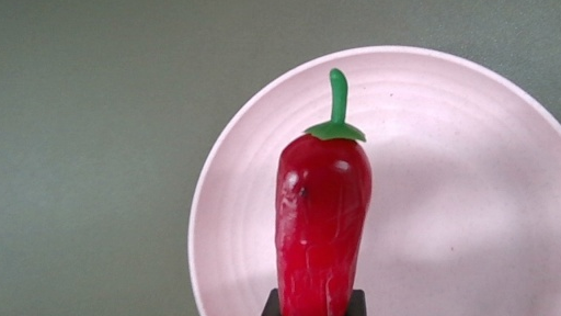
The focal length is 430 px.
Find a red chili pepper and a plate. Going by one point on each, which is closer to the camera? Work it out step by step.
Red chili pepper: pixel (323, 204), depth ≈ 12.1 cm
Plate: pixel (482, 215), depth ≈ 20.5 cm
Compare the depths: 12.1 < 20.5
Closer to the camera: red chili pepper
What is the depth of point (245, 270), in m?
0.227
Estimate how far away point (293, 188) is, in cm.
12.2
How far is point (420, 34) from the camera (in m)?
0.212
